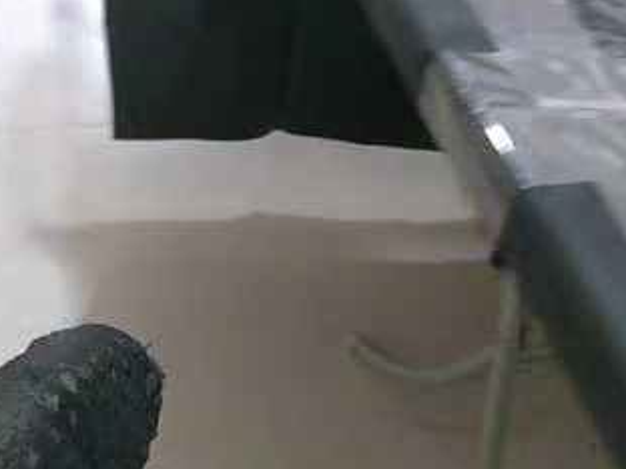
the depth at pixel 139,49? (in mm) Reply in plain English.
It's roughly 860 mm from the lens.
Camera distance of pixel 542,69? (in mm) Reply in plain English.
Roughly 226 mm.
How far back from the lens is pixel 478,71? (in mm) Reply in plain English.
Around 223 mm.
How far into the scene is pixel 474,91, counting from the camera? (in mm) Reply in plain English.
About 215 mm from the camera.
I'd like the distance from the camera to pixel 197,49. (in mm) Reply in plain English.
It's 843 mm away.
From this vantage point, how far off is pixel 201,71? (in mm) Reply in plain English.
Roughly 860 mm from the viewpoint.
